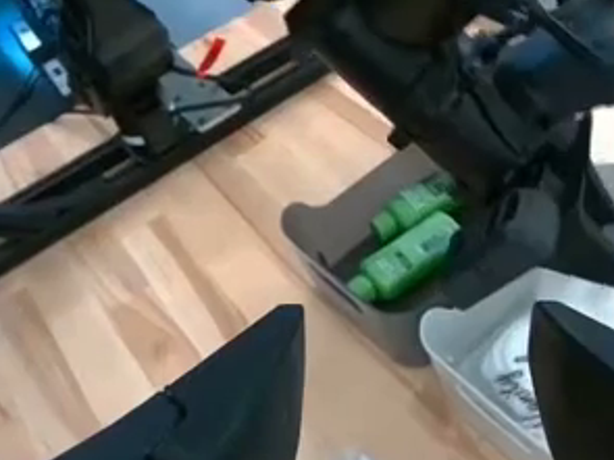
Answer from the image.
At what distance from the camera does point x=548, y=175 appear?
30.7 centimetres
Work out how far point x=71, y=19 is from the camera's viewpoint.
55.9 centimetres
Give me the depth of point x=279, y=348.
9.0 centimetres
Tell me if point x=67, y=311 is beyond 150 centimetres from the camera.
no
